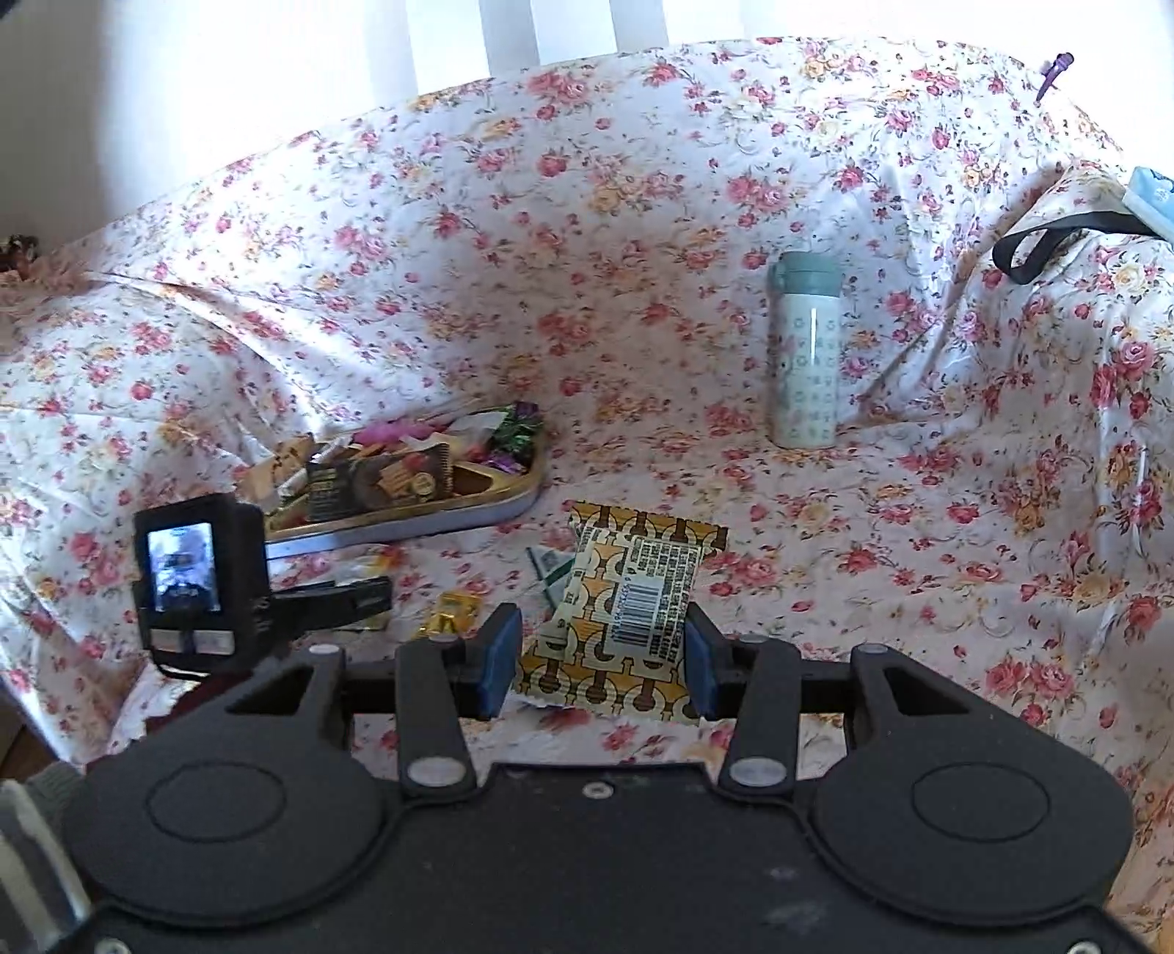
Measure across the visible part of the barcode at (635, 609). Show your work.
Real span: about 1.8 cm
Opposite edges: (628, 645), (643, 576)
Apparent span = sqrt((643 - 628)^2 + (645 - 576)^2) = 71 px
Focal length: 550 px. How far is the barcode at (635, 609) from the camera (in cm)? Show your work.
Distance from the camera = focal length * real span / apparent span = 550 * 1.8 / 71 = 13.9 cm
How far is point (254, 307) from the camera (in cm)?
50.0
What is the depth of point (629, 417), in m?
0.59
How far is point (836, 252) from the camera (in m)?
0.46
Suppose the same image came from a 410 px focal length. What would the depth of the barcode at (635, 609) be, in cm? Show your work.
Distance from the camera = focal length * real span / apparent span = 410 * 1.8 / 71 = 10.4 cm
